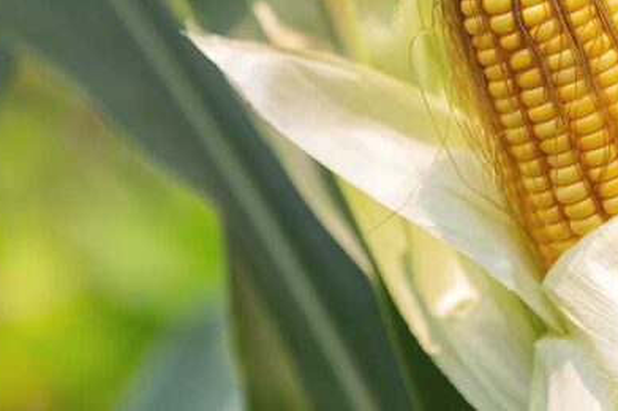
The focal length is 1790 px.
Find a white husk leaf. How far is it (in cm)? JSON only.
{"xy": [384, 147], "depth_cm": 48.5}
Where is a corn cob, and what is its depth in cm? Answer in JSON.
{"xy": [568, 64], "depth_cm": 45.0}
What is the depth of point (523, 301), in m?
0.486
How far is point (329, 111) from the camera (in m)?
0.487
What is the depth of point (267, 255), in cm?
61.3
